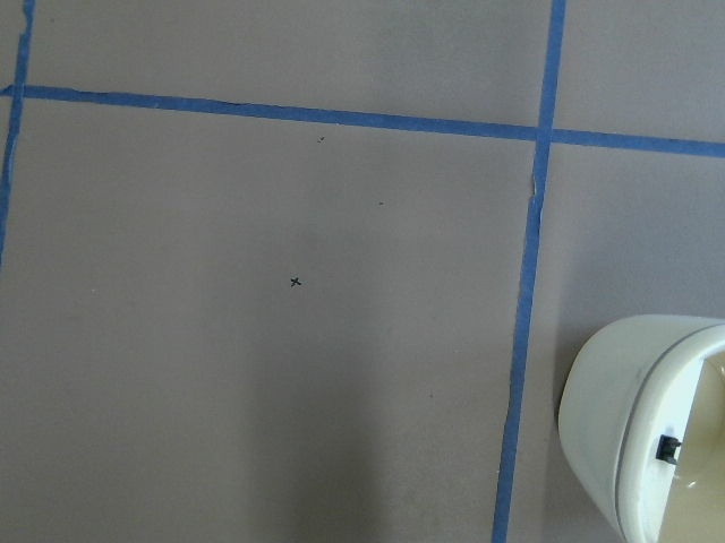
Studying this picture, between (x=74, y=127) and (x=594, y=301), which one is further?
(x=74, y=127)

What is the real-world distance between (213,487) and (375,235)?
22.1 cm

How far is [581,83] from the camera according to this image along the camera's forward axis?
371mm

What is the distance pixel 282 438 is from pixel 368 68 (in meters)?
0.279

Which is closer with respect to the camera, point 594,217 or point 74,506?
point 594,217

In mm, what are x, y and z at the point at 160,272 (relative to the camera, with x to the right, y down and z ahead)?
(-153, 2, 393)

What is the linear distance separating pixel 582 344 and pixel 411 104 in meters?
0.210

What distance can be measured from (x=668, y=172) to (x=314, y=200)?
0.251m

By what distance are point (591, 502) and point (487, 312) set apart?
151 mm

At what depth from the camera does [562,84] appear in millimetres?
372

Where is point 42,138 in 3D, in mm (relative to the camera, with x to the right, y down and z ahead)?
(-248, -101, 403)

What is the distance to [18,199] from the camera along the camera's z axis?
1.324 feet

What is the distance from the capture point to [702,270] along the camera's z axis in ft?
1.189

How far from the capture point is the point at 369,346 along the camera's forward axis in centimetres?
38.0

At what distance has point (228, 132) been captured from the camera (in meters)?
0.391

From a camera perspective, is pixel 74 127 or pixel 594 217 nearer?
pixel 594 217

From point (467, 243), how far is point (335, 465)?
18.7 centimetres

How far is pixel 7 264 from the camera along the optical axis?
0.404 m

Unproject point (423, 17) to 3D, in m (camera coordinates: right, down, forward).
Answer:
(0.043, -0.184, 0.381)

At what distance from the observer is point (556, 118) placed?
1.220ft

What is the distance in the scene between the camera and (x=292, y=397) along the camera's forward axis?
38.4cm
